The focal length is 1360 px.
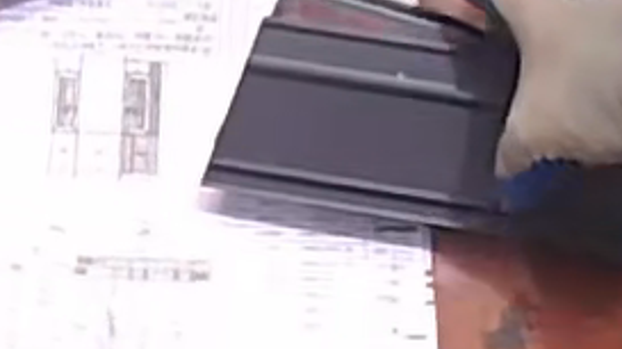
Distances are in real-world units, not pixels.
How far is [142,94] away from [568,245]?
20.7 cm

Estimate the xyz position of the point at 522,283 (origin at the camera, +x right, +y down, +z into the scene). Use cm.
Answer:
(9.5, 4.9, 62.8)

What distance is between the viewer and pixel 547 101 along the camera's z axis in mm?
496

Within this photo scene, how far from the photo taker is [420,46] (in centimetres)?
60.3

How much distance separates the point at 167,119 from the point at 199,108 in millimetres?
16

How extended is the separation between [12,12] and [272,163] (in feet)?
0.485

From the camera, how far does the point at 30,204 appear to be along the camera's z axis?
2.025ft

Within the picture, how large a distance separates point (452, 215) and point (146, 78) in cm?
15.5

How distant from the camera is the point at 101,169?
62.5cm

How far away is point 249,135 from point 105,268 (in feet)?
0.301

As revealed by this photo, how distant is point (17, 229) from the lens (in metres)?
0.612

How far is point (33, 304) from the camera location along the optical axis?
601mm

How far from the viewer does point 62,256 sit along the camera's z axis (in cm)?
61.2

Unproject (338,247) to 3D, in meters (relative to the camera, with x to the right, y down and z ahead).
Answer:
(0.012, 0.033, 0.629)

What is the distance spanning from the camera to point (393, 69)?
59.9 cm

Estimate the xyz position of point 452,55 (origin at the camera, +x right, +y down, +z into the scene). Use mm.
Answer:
(62, -52, 603)

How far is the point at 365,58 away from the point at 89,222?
146 mm

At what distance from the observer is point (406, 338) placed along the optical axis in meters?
0.623
